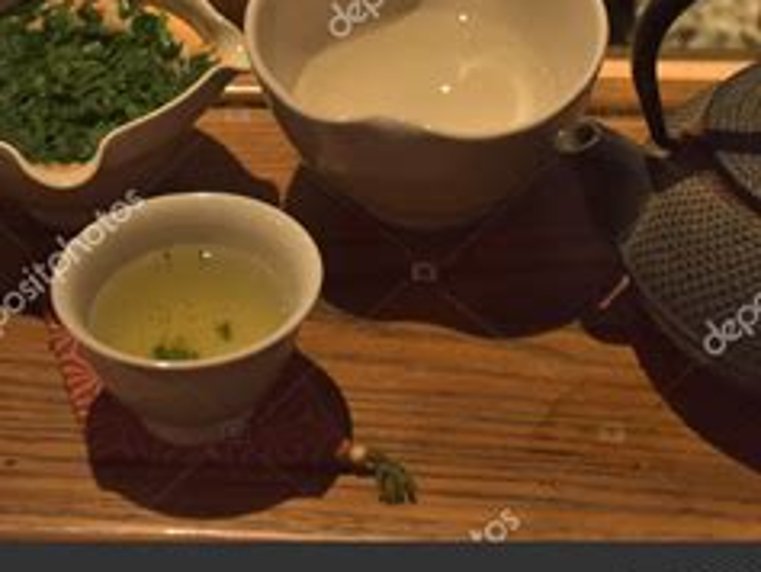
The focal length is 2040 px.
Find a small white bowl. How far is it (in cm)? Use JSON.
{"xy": [120, 146], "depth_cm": 63.3}
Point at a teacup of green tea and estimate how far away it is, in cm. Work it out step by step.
Pixel: (191, 306)
Opposite edges: (81, 345), (319, 258)
Size in pixels = √((319 − 81)² + (345 − 258)²) = 253 px
Actual size ≈ 7.4 cm
Depth = focal length × actual size ÷ size in pixels = 2040 × 7.4 ÷ 253 = 59.7 cm
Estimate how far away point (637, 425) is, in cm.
60.1
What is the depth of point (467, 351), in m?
0.62
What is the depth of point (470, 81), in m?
0.68
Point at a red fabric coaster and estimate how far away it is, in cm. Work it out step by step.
Pixel: (264, 438)
Opposite edges: (69, 403), (348, 432)
Size in pixels = √((348 − 69)² + (432 − 403)²) = 281 px
Actual size ≈ 8.2 cm
Depth = focal length × actual size ÷ size in pixels = 2040 × 8.2 ÷ 281 = 59.5 cm
